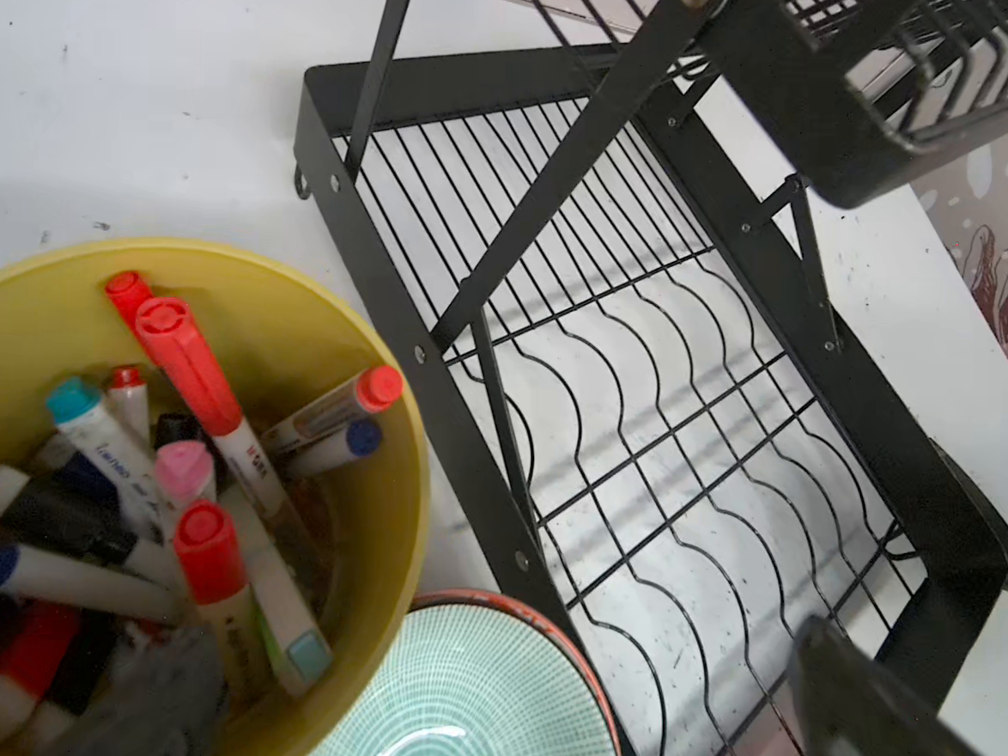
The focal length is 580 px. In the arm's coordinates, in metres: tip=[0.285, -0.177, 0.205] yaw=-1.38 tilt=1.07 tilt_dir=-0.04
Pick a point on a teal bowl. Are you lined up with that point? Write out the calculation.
Teal bowl: at (468, 748)
Going straight down, the gripper lands at: (318, 681)
Offset right in the image ≈ 0.051 m
Offset up in the image ≈ -0.021 m
Image right, in the arm's axes = (cos(yaw), sin(yaw)) = (cos(-1.38), sin(-1.38)) = (0.190, -0.982)
Image up, in the arm's axes = (-sin(yaw), cos(yaw)) = (0.982, 0.190)
Move = offset right × image right + offset up × image up = 0.051 × (0.190, -0.982) + (-0.021) × (0.982, 0.190) = (-0.011, -0.054) m
New position = tip + move = (0.285, -0.177) + (-0.011, -0.054) = (0.274, -0.231) m
Distance to move = √((-0.011)² + (-0.054)²) = 0.055 m
Lined up (within 0.02 m)? 0.055 ≥ 0.02, so no
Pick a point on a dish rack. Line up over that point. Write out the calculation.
Dish rack: at (703, 480)
Going straight down, the gripper lands at: (318, 681)
Offset right in the image ≈ 0.217 m
Offset up in the image ≈ 0.102 m
Image right, in the arm's axes = (cos(yaw), sin(yaw)) = (cos(-1.38), sin(-1.38)) = (0.190, -0.982)
Image up, in the arm's axes = (-sin(yaw), cos(yaw)) = (0.982, 0.190)
Move = offset right × image right + offset up × image up = 0.217 × (0.190, -0.982) + 0.102 × (0.982, 0.190) = (0.141, -0.194) m
New position = tip + move = (0.285, -0.177) + (0.141, -0.194) = (0.426, -0.371) m
Distance to move = √(0.141² + (-0.194)²) = 0.240 m
Lined up already (within 0.02 m)? 0.240 ≥ 0.02, so no
